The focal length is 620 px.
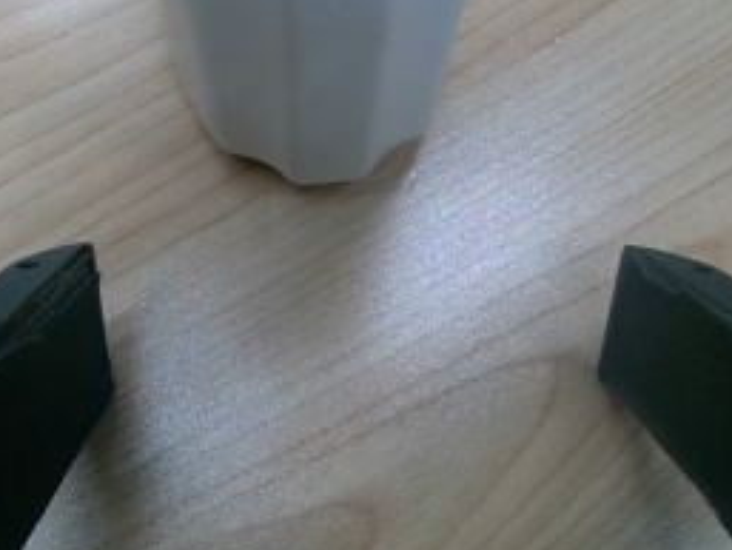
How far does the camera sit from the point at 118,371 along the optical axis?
0.323ft

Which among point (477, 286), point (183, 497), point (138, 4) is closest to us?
point (183, 497)

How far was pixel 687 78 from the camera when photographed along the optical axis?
13.8 centimetres

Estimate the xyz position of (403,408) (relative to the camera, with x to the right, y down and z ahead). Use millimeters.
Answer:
(6, 22, 101)

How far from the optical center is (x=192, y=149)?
4.67 inches

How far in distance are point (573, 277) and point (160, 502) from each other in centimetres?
7.9

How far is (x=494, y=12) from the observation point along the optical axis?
142mm

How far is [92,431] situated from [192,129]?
6.0cm

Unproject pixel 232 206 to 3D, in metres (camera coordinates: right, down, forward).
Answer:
(-0.025, -0.013, 0.114)

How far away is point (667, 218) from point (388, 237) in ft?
0.175

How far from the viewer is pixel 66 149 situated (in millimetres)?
116

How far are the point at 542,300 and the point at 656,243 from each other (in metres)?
0.026

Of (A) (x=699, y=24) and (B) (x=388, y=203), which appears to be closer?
(B) (x=388, y=203)

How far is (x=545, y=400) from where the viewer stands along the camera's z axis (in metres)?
0.103

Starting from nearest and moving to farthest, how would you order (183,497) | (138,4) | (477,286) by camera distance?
(183,497), (477,286), (138,4)

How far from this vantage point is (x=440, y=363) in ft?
0.343

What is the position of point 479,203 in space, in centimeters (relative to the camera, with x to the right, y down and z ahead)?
(2.1, -1.3, 11.9)

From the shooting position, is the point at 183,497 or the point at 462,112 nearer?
the point at 183,497

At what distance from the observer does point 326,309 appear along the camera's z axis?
0.107m

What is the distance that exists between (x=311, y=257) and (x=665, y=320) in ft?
0.186

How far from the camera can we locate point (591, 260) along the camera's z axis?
0.379 feet

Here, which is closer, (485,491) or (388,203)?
(485,491)
